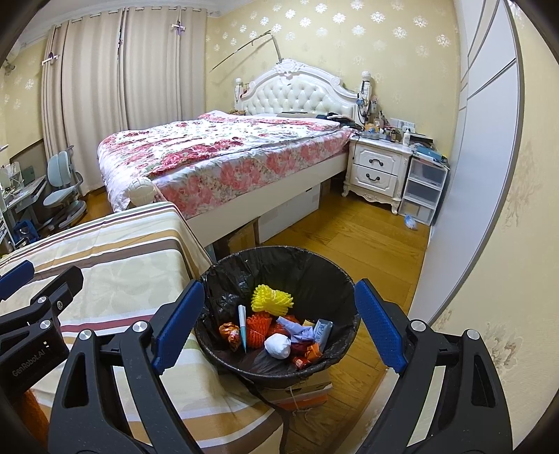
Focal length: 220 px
the trash bin at (280,314) camera range (mm): 385
the white crumpled ball at (277,346) z distance from camera (mm): 326
extra depth of the cardboard box at (300,392) over the small blue-grey packet at (322,331) (mm): 63
estimated depth of the point at (126,220) (mm): 383
the trash bin at (280,314) distance from the point at (355,146) (mm): 1622
